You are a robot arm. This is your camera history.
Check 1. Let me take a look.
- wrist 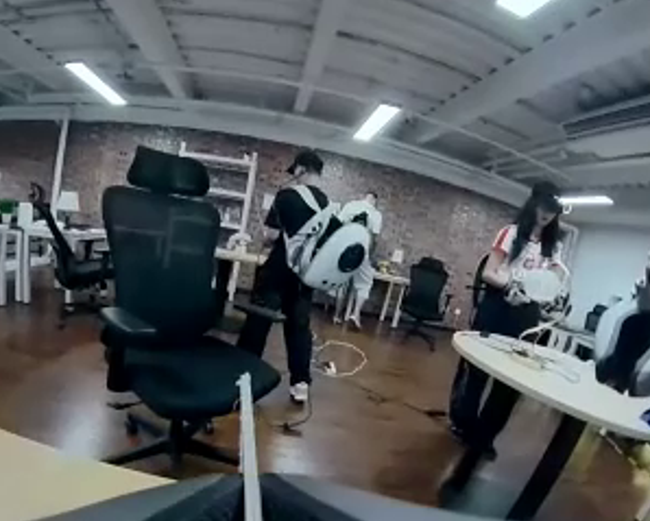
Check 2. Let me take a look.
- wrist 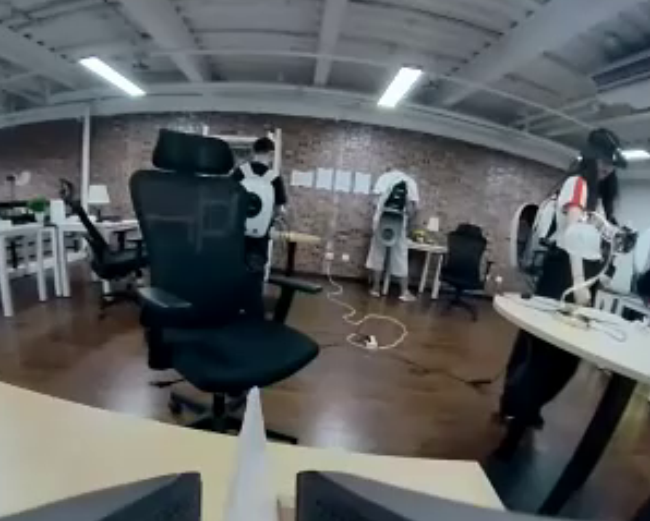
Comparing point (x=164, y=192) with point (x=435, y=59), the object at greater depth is point (x=435, y=59).
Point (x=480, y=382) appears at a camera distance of 2.15 metres.
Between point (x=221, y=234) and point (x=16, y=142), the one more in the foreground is point (x=221, y=234).
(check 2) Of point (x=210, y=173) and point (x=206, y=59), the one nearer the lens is point (x=210, y=173).
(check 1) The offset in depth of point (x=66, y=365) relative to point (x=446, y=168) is -3.16 metres.
